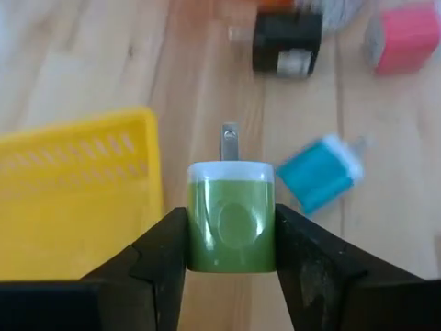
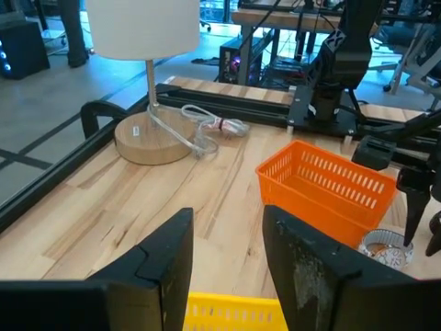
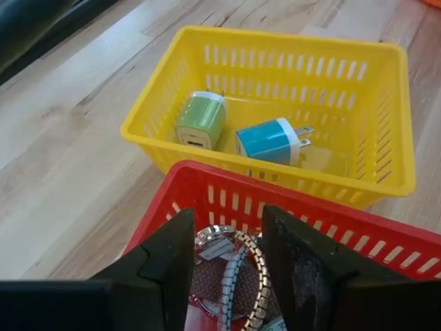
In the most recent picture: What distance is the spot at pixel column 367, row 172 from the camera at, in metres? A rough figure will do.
Roughly 0.18m.
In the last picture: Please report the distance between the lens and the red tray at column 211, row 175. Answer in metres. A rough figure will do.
Around 0.15m.
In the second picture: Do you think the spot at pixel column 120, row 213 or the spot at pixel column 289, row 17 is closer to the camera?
the spot at pixel column 120, row 213
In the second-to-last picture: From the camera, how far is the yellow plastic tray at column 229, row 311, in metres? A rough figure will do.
Looks like 0.25m.
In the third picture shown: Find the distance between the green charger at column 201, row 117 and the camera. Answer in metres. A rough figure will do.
Its depth is about 0.21m.
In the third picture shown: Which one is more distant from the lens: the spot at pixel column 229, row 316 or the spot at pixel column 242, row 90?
It's the spot at pixel column 242, row 90.
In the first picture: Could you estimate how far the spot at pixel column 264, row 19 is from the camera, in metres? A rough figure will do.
I'd say 0.18m.
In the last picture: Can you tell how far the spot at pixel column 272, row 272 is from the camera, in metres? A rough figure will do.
Roughly 0.09m.
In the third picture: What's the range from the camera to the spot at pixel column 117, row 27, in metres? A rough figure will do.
That's 0.33m.
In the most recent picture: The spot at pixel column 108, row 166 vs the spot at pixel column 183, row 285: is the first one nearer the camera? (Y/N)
N
